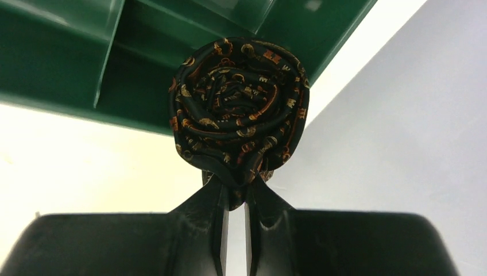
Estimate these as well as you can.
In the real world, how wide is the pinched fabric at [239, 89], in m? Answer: roughly 0.080 m
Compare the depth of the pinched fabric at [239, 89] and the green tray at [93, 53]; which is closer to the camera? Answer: The pinched fabric.
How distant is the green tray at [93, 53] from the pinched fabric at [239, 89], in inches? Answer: Around 4.4 in.
